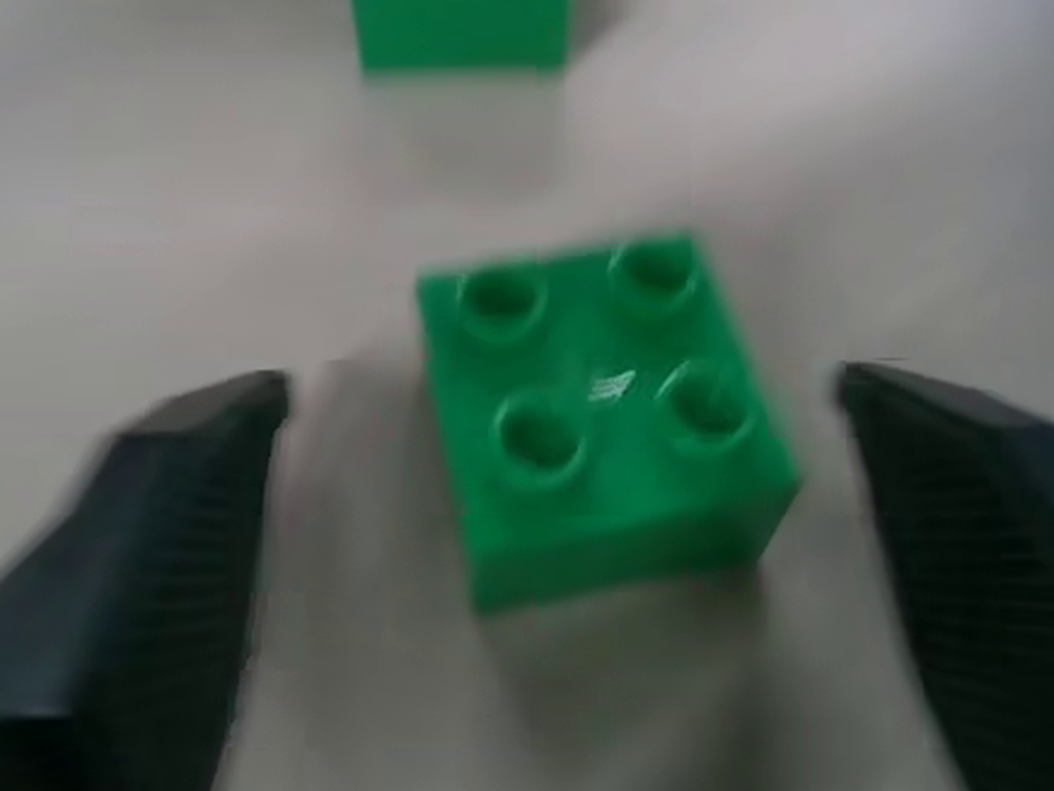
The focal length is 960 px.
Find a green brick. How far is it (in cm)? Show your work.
Location: (610, 429)
Endpoints: (583, 251), (641, 580)
Apparent span = sqrt((641 - 583)**2 + (580 - 251)**2) = 334 px
Real span ~ 3.4 cm
Depth = focal length * real span / apparent span = 960 * 3.4 / 334 = 9.8 cm
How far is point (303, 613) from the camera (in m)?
0.099
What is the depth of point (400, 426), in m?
0.113
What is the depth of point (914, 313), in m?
0.122
